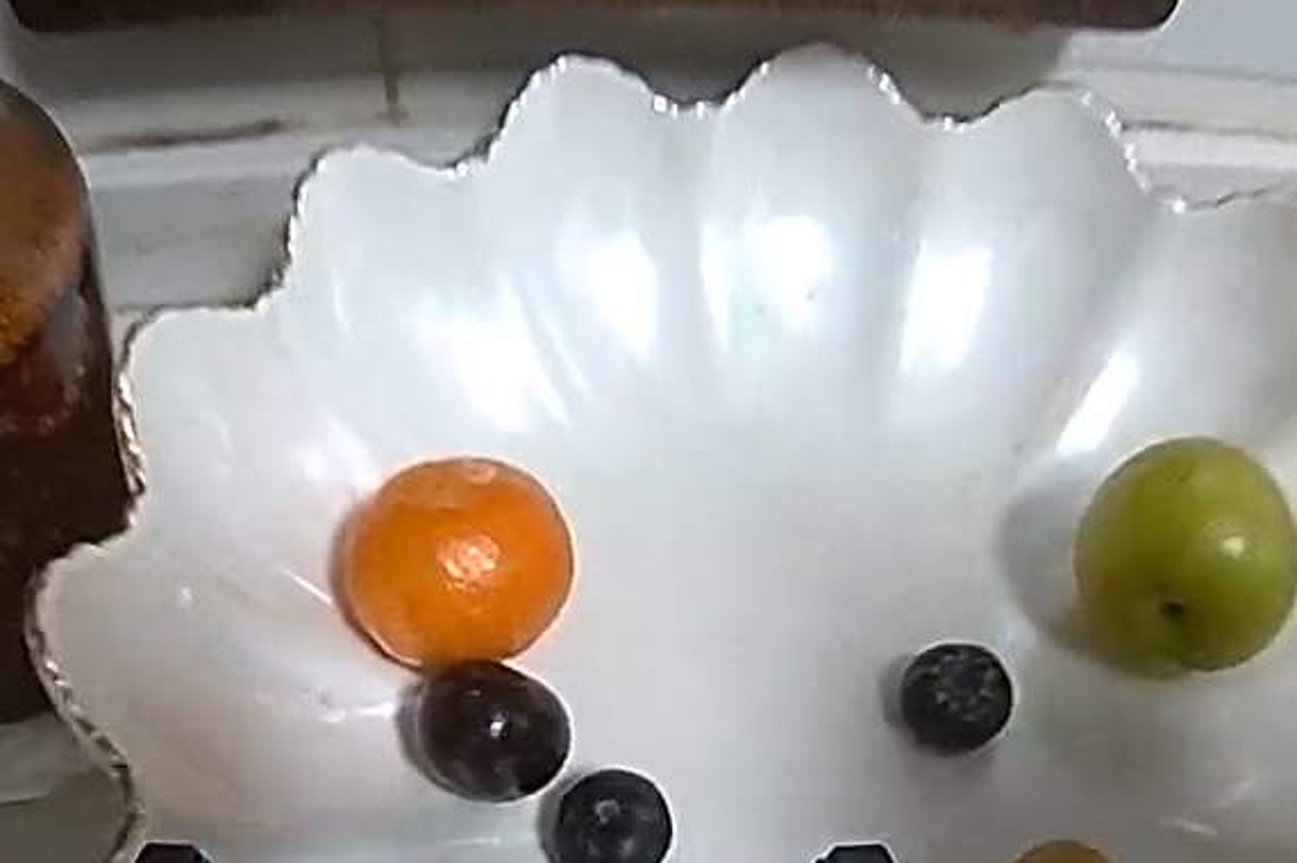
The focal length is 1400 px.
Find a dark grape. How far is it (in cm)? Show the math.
Pixel: (494, 732)
Opposite edges: (407, 756), (567, 713)
Apparent size = √((567 - 407)² + (756 - 713)²) = 166 px
True size ≈ 3.1 cm
Distance from the camera = focal length · true size / apparent size = 1400 · 3.1 / 166 = 26.1 cm
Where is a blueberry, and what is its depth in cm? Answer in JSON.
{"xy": [607, 827], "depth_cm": 24.9}
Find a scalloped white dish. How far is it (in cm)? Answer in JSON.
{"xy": [757, 319], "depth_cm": 33.4}
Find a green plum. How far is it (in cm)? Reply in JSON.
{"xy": [1186, 553], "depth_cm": 24.8}
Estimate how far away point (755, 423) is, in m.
0.325
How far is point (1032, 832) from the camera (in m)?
0.254
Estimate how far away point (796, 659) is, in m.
0.285
